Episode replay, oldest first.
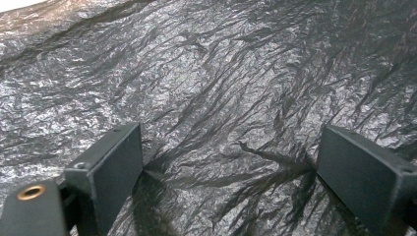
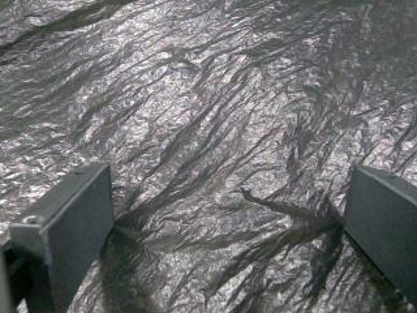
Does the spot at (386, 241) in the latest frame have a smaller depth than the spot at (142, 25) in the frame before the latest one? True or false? true
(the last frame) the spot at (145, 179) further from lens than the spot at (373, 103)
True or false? false
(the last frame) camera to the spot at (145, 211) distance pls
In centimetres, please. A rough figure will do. 11
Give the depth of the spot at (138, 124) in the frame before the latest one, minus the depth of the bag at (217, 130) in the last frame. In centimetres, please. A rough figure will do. -4
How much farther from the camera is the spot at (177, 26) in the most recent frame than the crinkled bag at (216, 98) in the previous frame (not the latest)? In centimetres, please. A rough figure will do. 3
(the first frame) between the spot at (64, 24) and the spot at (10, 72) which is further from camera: spot at (64, 24)
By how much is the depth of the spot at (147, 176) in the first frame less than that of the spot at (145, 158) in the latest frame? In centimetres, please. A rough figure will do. 3
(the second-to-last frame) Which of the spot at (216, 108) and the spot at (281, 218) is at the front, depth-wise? spot at (281, 218)
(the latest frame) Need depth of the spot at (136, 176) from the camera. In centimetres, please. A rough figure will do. 12
